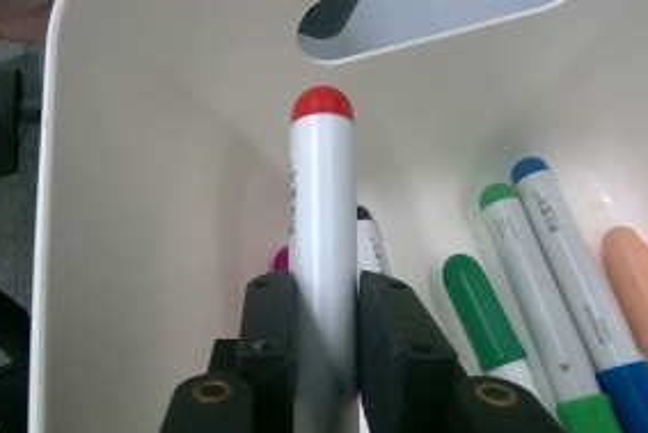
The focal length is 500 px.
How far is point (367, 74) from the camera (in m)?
0.159
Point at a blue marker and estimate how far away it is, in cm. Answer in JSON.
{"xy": [626, 381], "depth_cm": 16.8}
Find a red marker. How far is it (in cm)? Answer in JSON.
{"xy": [330, 424], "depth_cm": 8.8}
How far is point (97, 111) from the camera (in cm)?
10.4
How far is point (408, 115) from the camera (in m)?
0.180
